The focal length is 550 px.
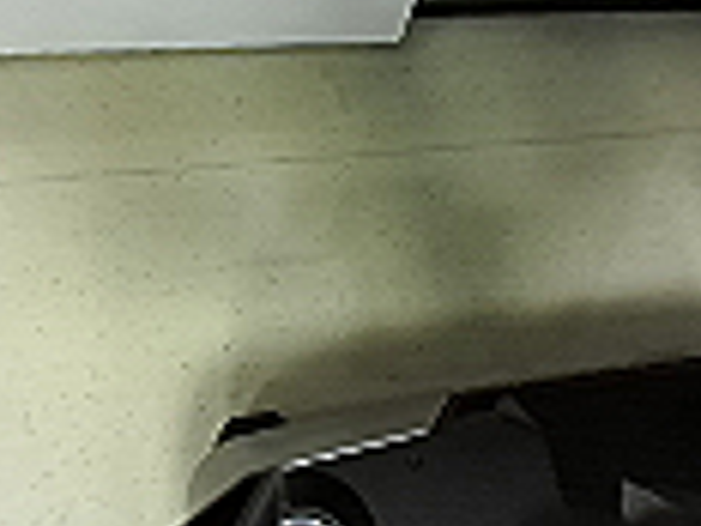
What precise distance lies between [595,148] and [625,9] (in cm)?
24.9

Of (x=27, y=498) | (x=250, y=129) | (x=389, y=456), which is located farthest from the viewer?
(x=250, y=129)

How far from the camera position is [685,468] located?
16.30 inches

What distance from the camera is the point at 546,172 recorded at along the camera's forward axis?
2.440 feet

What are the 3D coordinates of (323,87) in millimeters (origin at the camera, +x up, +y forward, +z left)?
(229, 717, 35)

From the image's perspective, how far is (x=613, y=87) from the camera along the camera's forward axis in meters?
0.796

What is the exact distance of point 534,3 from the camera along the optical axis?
793 mm

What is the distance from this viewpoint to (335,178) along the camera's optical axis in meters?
0.691

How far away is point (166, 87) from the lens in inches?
26.79

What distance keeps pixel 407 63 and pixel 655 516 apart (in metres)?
0.613

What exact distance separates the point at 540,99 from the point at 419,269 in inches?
12.36

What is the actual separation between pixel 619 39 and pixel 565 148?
21.6 centimetres

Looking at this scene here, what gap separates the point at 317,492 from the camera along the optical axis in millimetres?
337

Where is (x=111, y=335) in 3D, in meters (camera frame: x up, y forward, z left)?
(-0.080, 0.608, 0.262)

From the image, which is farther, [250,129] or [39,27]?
[250,129]

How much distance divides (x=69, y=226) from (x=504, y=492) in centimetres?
53.3

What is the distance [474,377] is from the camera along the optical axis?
658 millimetres

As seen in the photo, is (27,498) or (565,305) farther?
(565,305)

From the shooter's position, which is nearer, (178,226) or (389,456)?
(389,456)

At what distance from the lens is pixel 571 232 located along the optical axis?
2.388ft

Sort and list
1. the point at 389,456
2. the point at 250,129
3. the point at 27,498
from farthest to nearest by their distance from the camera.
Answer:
1. the point at 250,129
2. the point at 27,498
3. the point at 389,456

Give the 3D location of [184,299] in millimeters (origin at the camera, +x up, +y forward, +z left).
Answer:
(-41, 628, 188)

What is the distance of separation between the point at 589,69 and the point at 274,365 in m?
0.616
